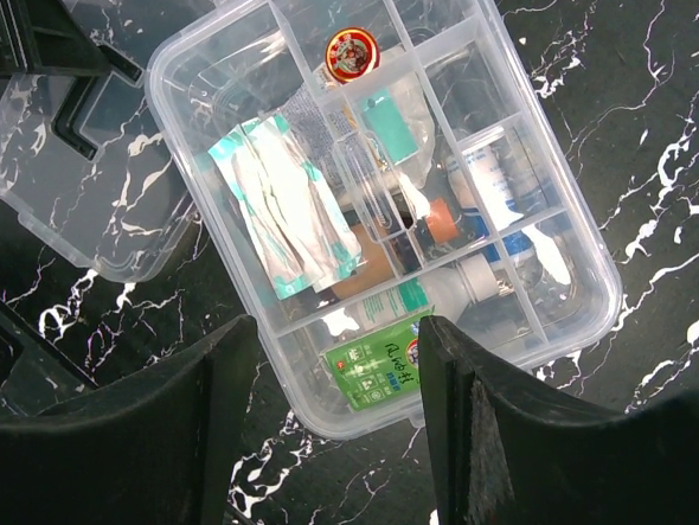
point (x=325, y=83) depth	22.0 cm
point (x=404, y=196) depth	21.8 cm
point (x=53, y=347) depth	40.1 cm
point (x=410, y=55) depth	20.7 cm
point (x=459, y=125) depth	31.9 cm
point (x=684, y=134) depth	29.6 cm
